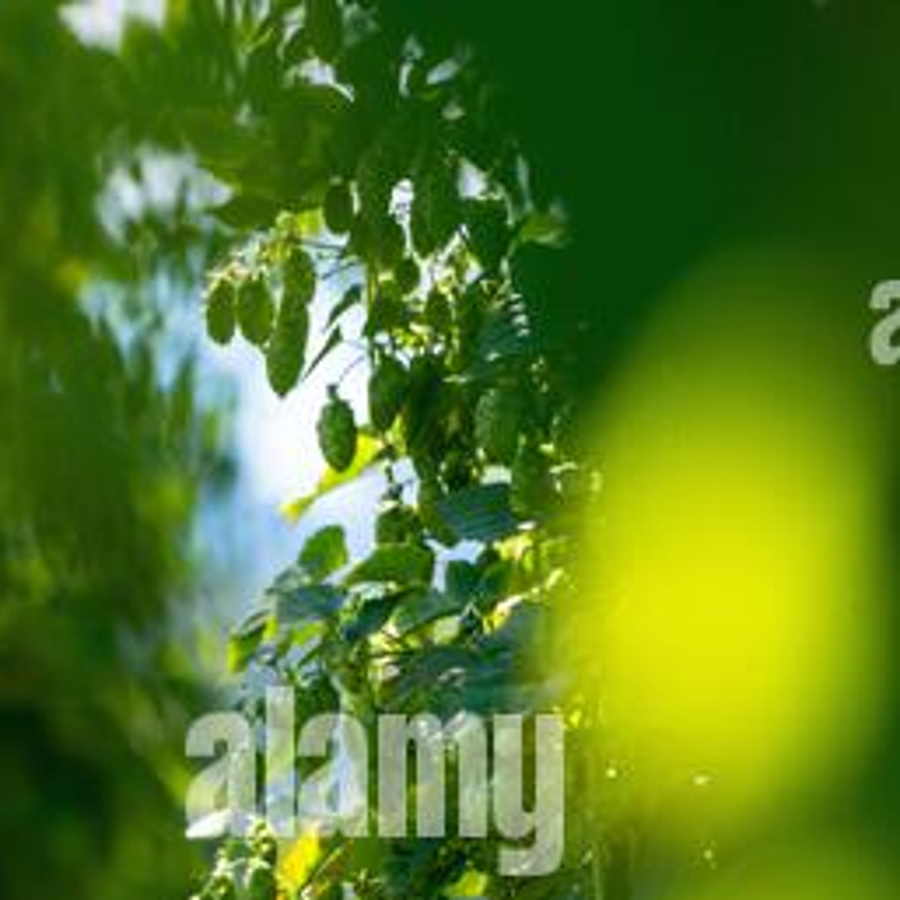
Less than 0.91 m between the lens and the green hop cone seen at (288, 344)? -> Nope.
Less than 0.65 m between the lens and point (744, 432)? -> Nope.
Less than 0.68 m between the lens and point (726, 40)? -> Nope.
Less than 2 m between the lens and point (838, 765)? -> Yep.
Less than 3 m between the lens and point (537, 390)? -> Yep.
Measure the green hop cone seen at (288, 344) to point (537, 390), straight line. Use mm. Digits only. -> 139
